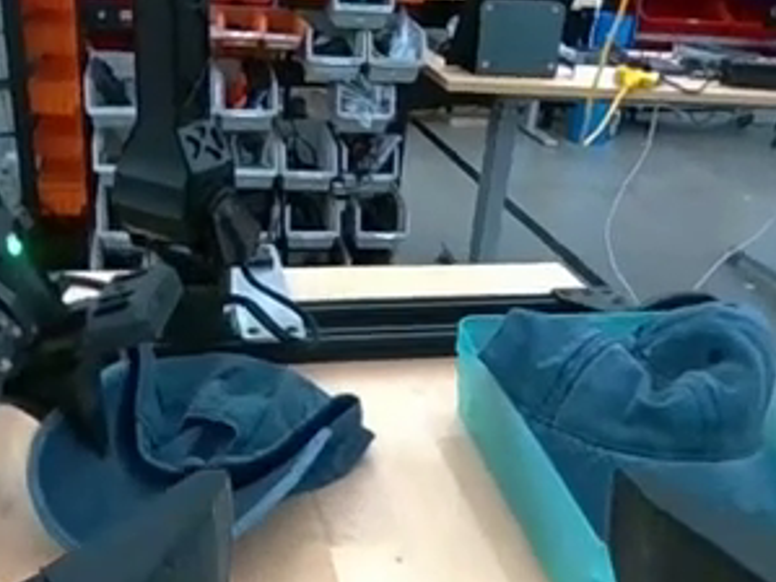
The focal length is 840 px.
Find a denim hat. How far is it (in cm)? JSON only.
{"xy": [229, 414], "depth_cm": 55.0}
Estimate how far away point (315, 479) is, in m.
0.50
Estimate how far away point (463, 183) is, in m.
3.70
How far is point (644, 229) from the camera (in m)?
3.38
